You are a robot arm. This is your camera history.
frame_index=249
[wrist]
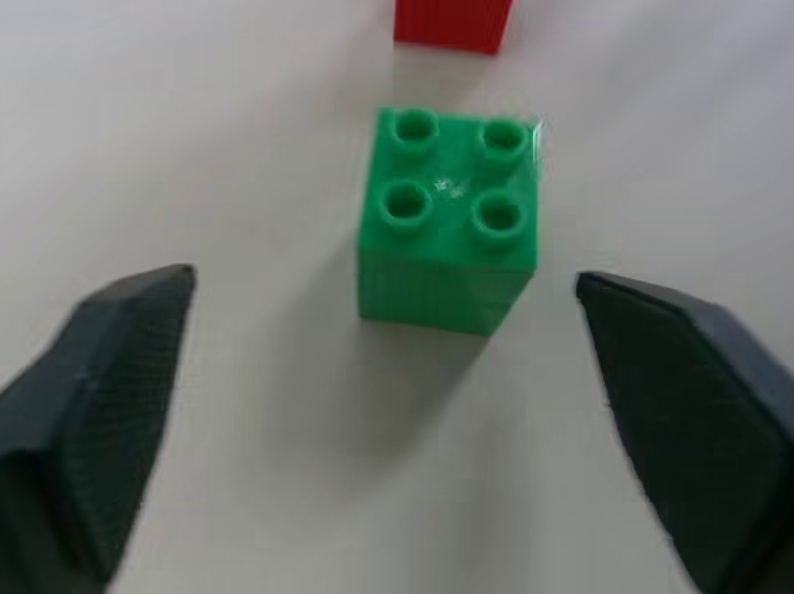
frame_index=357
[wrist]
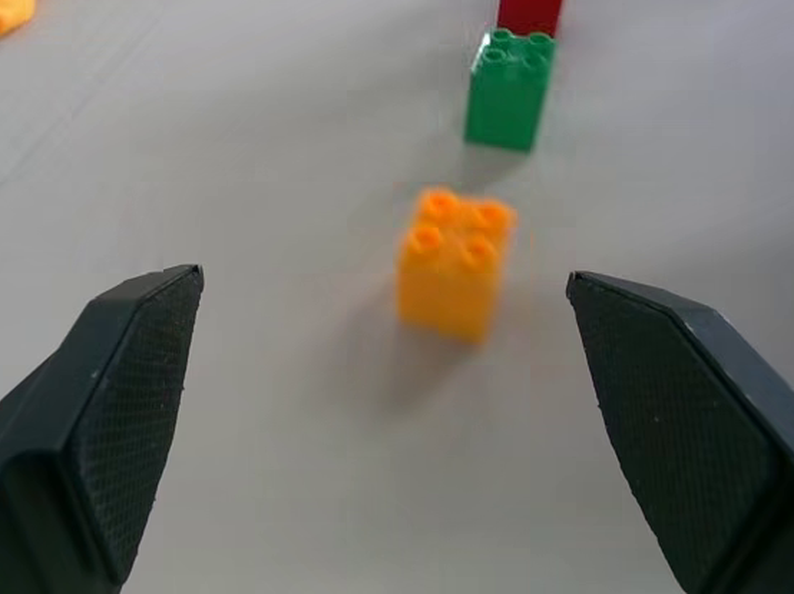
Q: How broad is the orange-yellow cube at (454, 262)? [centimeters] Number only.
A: 3.2
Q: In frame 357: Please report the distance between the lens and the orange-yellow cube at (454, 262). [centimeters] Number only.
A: 16.9
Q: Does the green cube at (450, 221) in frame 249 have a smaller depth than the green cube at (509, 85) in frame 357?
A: Yes
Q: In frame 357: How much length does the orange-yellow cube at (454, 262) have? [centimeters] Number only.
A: 4.7
